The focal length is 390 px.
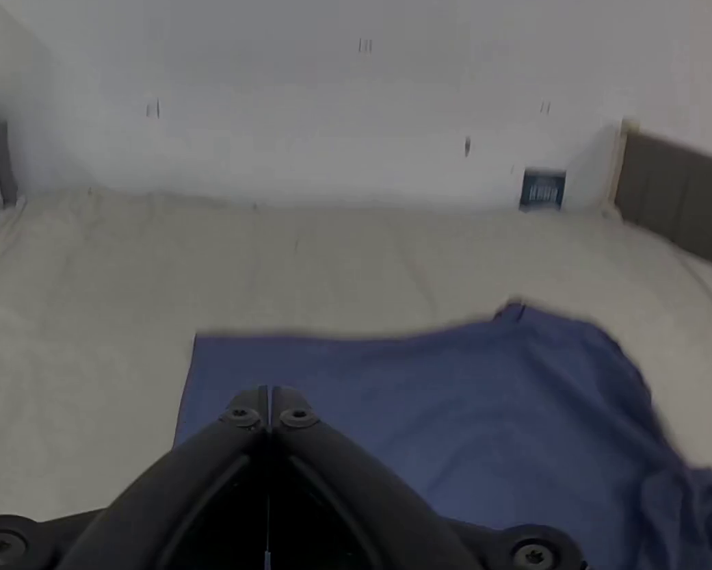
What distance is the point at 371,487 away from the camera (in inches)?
2.78

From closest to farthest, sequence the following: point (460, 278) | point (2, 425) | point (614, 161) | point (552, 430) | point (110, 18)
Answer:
1. point (2, 425)
2. point (552, 430)
3. point (460, 278)
4. point (110, 18)
5. point (614, 161)

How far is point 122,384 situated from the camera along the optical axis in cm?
40.6

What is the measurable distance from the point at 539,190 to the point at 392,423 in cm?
113.1

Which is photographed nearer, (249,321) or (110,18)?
(249,321)

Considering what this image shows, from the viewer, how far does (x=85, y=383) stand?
1.278 ft

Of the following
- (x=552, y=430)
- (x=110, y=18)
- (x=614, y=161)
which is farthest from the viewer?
(x=614, y=161)

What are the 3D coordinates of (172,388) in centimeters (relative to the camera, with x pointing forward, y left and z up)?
(42.0, 21.0, -13.0)

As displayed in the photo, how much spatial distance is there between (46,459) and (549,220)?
1.265 m

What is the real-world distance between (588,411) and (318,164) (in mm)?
967

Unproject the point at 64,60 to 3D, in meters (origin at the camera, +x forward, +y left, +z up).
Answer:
(0.857, 0.923, 0.707)

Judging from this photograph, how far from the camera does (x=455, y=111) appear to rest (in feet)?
3.622

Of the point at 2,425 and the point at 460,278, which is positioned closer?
the point at 2,425

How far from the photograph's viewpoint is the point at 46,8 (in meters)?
0.752

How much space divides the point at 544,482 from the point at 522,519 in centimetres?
5.4

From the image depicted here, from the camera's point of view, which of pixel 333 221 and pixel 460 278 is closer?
pixel 460 278

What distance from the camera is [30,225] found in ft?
2.359

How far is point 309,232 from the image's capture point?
0.880 meters

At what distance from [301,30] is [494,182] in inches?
30.58

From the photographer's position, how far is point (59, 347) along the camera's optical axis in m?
0.425

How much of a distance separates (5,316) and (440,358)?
0.656 m

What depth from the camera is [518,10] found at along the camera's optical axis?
37.87 inches

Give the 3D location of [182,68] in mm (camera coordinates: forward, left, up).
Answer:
(944, 497, 638)
